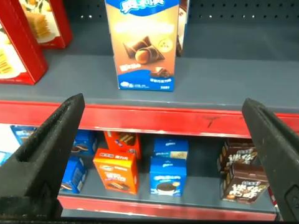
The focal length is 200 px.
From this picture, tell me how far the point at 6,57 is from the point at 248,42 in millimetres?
456

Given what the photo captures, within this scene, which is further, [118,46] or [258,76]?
[258,76]

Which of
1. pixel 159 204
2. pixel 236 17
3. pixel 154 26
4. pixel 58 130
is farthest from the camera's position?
pixel 159 204

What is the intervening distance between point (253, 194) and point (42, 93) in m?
0.579

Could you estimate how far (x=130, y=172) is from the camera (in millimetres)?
541

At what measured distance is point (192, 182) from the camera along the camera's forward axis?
0.652 meters

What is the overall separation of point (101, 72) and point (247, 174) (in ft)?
1.433

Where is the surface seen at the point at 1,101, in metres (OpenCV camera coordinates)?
(-0.246, -0.018, 0.335)

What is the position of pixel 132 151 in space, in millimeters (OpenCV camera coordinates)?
(-55, 132, 682)

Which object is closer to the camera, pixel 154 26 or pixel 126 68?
pixel 154 26

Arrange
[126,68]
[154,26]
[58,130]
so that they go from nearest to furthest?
[58,130], [154,26], [126,68]

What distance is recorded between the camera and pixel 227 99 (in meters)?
0.312

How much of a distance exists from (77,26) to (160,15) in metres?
0.346

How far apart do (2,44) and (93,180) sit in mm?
485

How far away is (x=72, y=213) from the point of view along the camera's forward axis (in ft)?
2.222

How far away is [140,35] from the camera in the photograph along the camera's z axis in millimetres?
267

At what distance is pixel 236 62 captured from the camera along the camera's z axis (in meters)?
0.381

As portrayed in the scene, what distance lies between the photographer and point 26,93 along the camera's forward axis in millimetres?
338

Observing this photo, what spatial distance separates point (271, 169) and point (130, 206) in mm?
601

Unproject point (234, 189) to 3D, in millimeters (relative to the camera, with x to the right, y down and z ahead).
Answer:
(234, 214, 562)

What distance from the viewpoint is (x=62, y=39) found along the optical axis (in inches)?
16.76

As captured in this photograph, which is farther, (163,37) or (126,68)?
(126,68)

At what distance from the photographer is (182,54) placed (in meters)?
0.403
